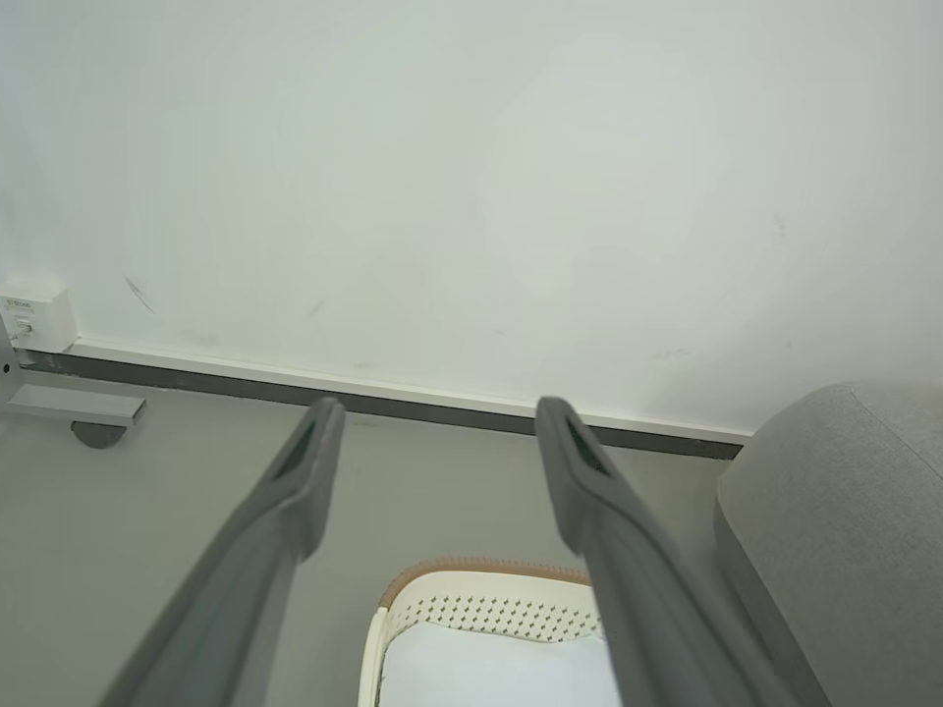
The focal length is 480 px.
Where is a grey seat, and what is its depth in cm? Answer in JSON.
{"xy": [888, 521], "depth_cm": 43.7}
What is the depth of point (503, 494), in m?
0.747
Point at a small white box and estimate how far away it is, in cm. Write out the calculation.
Position in the image: (37, 315)
Edge pixels: (28, 283), (46, 350)
Size in pixels = sqrt((46 - 28)**2 + (350 - 283)**2) = 69 px
Actual size ~ 10.1 cm
Distance = focal length * actual size / size in pixels = 480 * 10.1 / 69 = 70.3 cm
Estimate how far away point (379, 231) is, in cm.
66.2
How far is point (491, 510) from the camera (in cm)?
71.7
